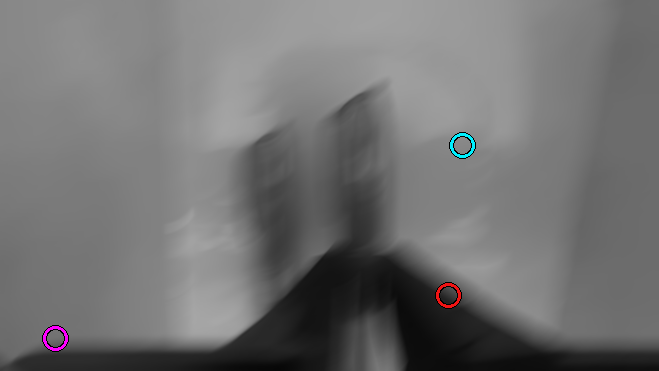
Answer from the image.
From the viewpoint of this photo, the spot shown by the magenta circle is 13.1 centimetres away.
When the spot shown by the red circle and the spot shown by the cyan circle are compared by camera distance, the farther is the spot shown by the cyan circle.
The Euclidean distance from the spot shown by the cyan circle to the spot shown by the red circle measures 5.9 centimetres.
